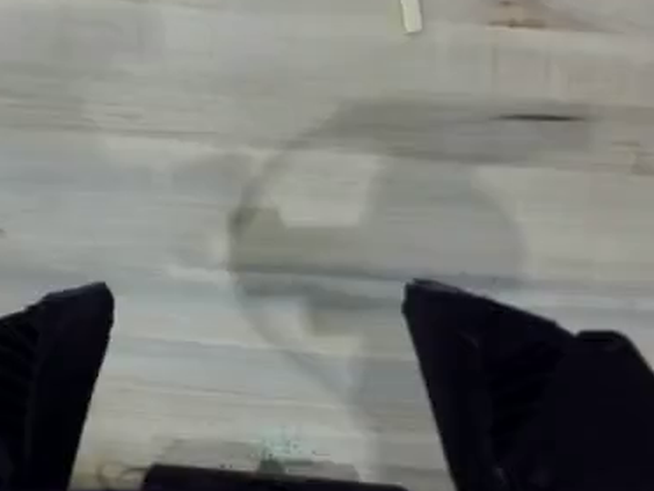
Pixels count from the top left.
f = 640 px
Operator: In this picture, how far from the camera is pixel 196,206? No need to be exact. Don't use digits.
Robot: forty-five centimetres
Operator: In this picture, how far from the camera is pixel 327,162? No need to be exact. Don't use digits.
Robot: forty-five centimetres
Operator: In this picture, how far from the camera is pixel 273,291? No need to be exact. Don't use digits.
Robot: forty-six centimetres
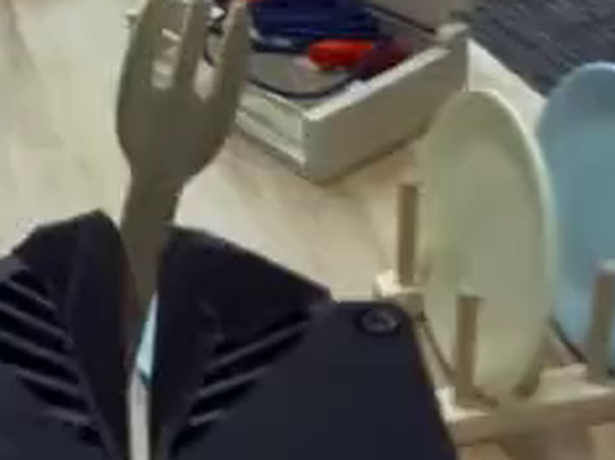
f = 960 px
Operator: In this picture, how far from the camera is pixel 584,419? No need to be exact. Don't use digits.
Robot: thirty-nine centimetres
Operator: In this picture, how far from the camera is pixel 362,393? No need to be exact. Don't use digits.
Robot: thirteen centimetres
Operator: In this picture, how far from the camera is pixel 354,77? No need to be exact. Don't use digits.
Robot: fifty-two centimetres
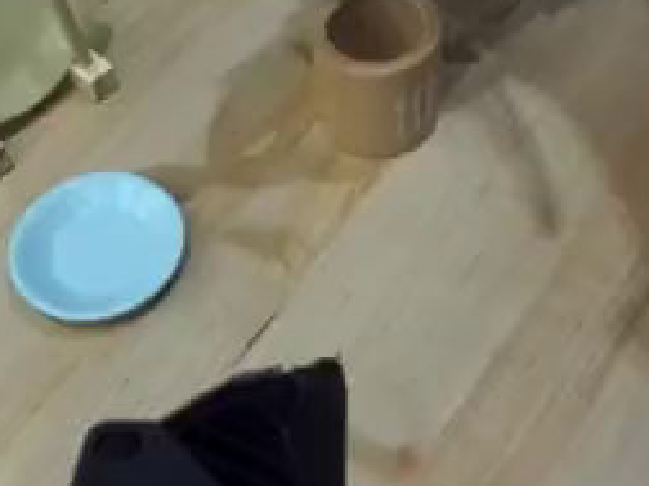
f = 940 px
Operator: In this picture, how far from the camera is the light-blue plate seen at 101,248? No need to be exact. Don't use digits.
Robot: forty-three centimetres
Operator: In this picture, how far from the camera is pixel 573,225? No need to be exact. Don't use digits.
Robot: forty-three centimetres
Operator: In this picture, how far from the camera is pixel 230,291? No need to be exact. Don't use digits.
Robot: forty-two centimetres
